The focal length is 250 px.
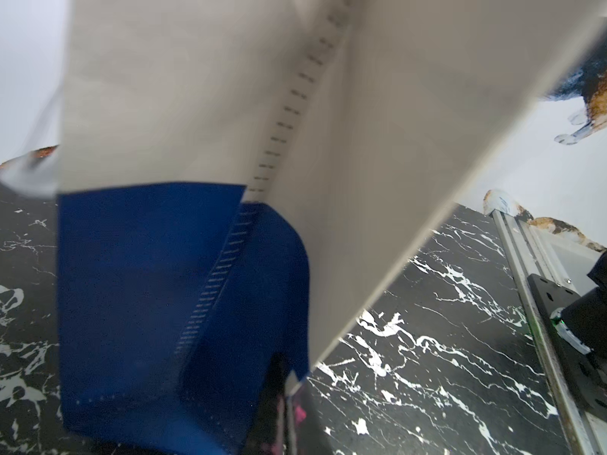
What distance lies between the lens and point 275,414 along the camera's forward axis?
67 millimetres

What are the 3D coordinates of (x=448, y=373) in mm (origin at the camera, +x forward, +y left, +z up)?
(278, -149, -142)

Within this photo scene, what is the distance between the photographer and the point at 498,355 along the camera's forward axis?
31.3 cm

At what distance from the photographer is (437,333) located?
12.29 inches

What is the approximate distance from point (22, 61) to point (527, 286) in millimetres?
783

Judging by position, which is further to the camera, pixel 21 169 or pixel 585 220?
pixel 585 220

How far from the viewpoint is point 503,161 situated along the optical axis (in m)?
0.558

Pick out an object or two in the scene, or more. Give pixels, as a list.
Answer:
- takeout bag (186, 118)

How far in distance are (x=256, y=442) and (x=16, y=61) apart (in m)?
0.497

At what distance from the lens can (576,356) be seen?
1.096 ft

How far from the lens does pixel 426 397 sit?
9.98 inches

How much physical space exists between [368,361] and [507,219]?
51.7 centimetres

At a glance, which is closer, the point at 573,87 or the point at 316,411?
the point at 316,411

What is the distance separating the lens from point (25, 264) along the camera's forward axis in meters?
0.225

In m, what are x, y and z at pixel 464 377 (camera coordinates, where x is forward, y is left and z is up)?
(0.281, -0.168, -0.146)

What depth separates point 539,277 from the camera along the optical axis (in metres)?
0.436

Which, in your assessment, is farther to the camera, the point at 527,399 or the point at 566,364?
the point at 566,364

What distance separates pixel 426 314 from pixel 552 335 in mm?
175
